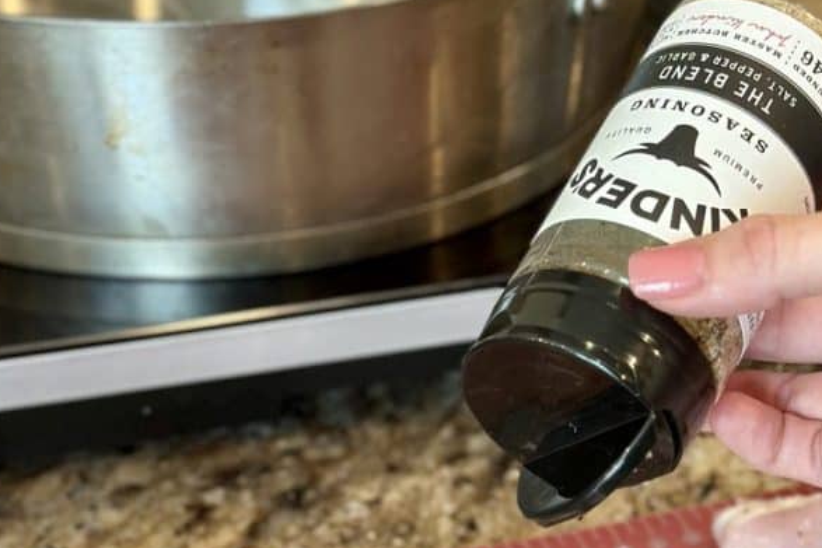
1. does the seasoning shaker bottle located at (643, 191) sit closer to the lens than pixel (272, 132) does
Yes.
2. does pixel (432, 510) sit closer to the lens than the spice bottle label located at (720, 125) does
No.
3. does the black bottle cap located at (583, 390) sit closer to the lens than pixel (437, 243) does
Yes.
